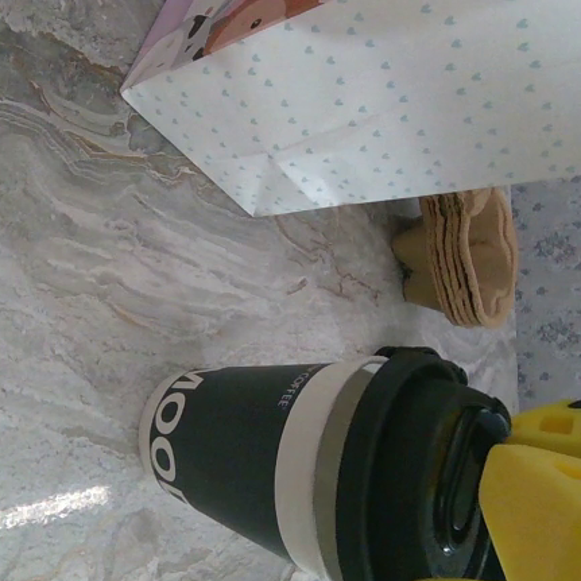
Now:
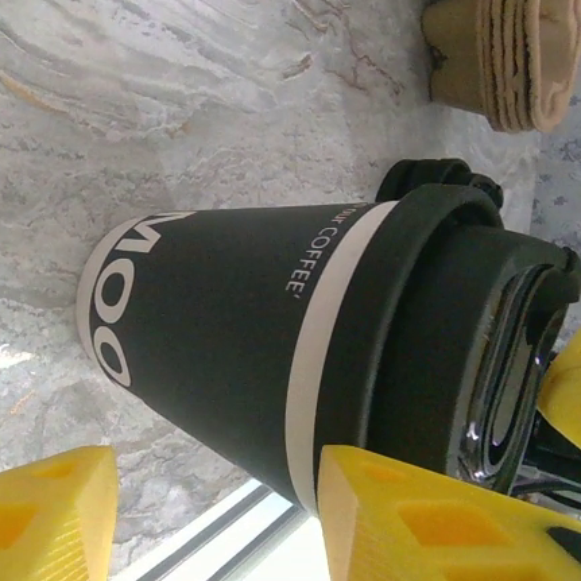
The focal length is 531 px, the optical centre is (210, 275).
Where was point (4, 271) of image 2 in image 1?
[104, 427]
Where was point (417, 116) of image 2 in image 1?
[394, 313]
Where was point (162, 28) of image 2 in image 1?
[207, 272]
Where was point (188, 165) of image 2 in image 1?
[221, 357]
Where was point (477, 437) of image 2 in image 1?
moved
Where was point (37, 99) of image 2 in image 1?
[132, 320]
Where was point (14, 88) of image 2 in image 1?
[121, 314]
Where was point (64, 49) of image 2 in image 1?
[150, 290]
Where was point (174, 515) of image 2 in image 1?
out of view
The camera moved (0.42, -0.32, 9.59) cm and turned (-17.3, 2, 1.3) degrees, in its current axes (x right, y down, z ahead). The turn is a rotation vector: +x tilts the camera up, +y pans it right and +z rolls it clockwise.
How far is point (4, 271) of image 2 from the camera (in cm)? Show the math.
Match in image 1: (104, 427)
Lens distortion: small
With the camera's turn undone = (104, 427) rotated by (17.3, -2, -1.3) degrees = (91, 266)
Shift in x = 91 − 4 = 87 px
Pixels from centre = 91 − 210 = -119 px
Depth = (focal length × move right − pixels from centre × move ahead) / shift = (531 × 0.42 − (-119) × 9.59) / 87 = (223.02 − (-1141.21)) / 87 = 1364.23 / 87 = 15.7 cm
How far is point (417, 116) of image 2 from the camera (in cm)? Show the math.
Match in image 1: (394, 313)
Lens distortion: small
With the camera's turn undone = (394, 313) rotated by (17.3, -2, -1.3) degrees = (377, 147)
Shift in x = 377 − 417 = -40 px
Pixels from centre = 377 − 210 = 167 px
Depth = (focal length × move right − pixels from centre × move ahead) / shift = (531 × 0.42 − 167 × 9.59) / (-40) = (223.02 − 1601.53) / (-40) = -1378.51 / (-40) = 34.5 cm
